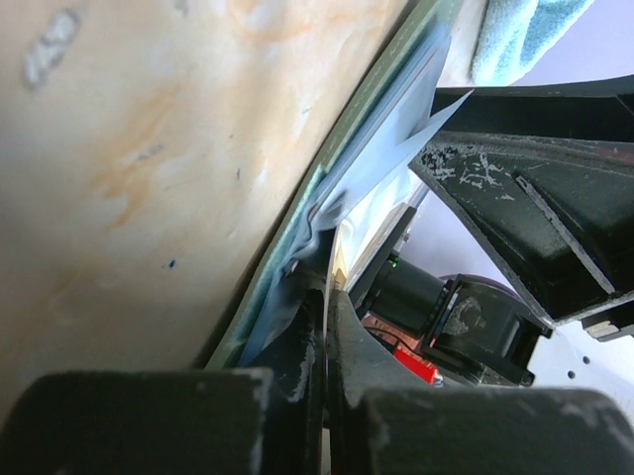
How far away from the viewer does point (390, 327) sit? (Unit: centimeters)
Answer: 39.4cm
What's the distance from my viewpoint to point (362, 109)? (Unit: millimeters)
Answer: 98mm
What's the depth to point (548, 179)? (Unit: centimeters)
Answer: 12.9cm
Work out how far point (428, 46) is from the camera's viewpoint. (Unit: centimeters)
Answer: 10.6cm
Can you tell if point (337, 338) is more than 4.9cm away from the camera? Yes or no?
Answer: yes
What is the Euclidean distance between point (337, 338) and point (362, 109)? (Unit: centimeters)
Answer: 5.3cm
